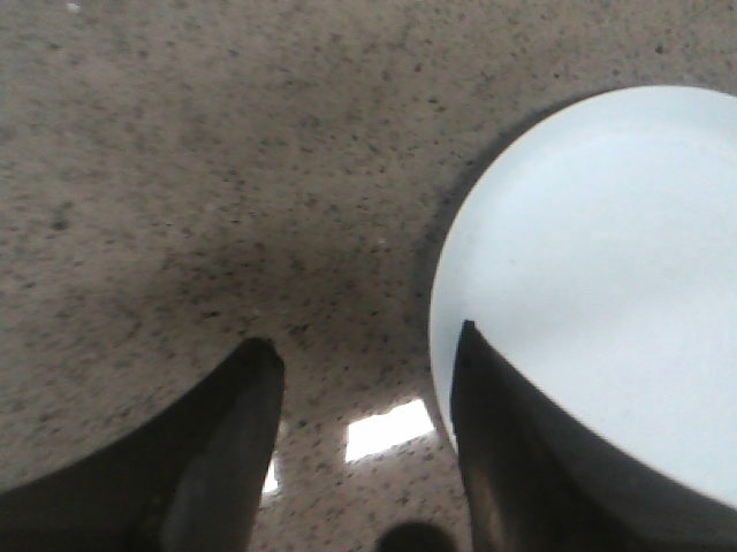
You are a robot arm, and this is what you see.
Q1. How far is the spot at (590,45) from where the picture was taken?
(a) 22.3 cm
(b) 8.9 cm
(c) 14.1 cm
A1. (a)

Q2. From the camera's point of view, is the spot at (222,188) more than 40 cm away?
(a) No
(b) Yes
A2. (a)

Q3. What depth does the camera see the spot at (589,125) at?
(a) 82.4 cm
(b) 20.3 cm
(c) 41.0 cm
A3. (b)

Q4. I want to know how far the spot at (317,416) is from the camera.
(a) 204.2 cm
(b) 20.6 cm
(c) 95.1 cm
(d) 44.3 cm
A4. (b)

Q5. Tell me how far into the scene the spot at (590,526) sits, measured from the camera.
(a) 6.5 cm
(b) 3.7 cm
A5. (a)

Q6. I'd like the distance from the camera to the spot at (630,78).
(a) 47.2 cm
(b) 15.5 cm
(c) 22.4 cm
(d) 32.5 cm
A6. (c)

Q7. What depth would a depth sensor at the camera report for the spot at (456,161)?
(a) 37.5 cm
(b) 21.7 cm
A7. (b)

